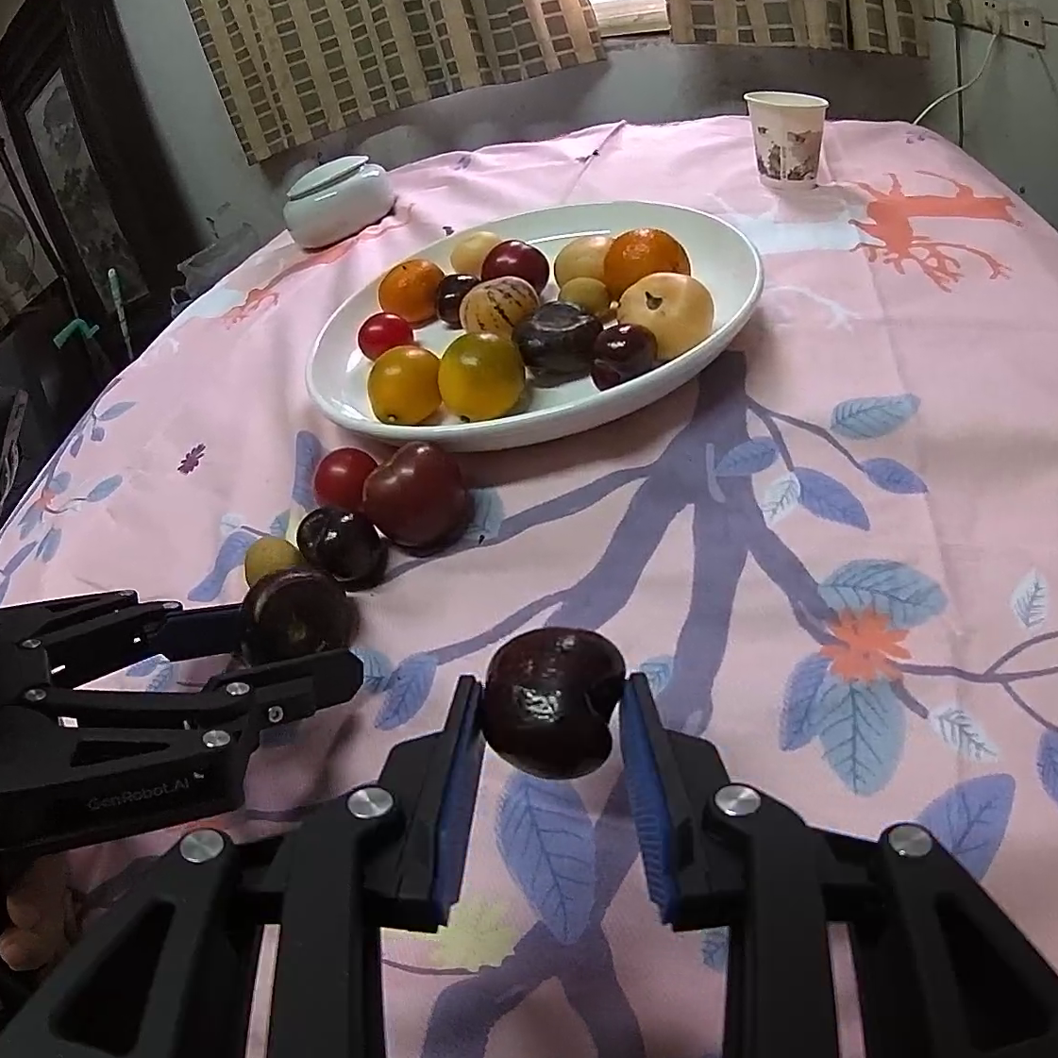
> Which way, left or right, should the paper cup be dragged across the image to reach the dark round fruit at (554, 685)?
left
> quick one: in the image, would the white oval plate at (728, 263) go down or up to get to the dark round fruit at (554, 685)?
down
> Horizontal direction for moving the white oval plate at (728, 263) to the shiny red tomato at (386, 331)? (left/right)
left
